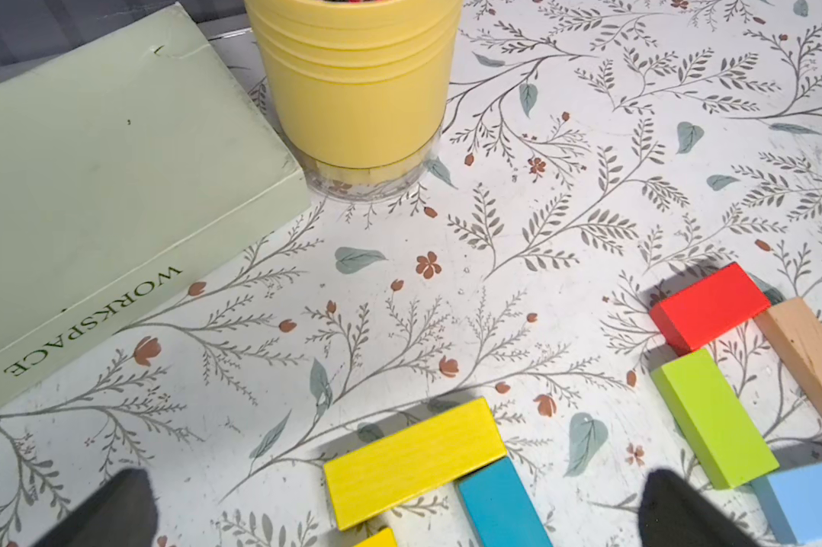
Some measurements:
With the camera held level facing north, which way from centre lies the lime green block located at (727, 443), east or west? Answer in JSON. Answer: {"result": "east"}
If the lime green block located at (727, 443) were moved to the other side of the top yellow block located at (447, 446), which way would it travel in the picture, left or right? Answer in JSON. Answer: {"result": "left"}
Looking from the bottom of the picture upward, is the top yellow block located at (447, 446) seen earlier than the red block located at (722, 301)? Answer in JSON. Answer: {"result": "yes"}
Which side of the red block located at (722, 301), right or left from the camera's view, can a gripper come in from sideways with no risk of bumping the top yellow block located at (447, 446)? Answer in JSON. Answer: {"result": "right"}
